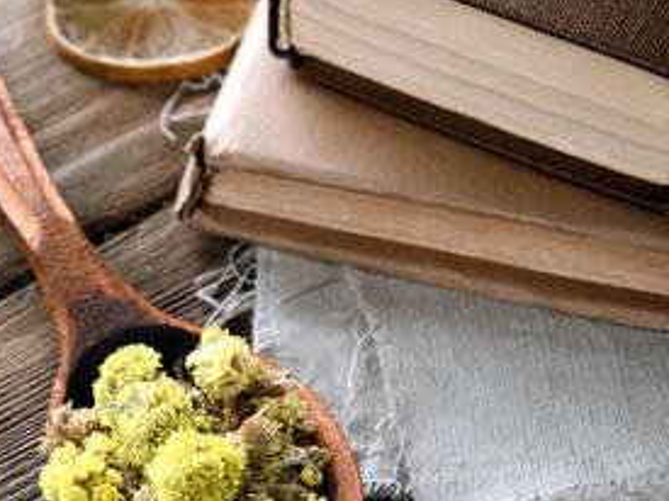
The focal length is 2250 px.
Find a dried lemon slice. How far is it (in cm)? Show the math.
Pixel: (147, 27)
Edges: (47, 30), (244, 25)
Apparent size = sqrt((244 - 47)^2 + (30 - 25)^2) = 197 px
Actual size ≈ 4.6 cm
Distance = focal length * actual size / apparent size = 2250 * 4.6 / 197 = 52.5 cm
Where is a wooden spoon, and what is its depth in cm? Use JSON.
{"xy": [30, 203], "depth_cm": 49.4}
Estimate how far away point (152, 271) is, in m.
0.500
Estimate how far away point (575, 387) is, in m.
0.475
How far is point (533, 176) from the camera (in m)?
0.471
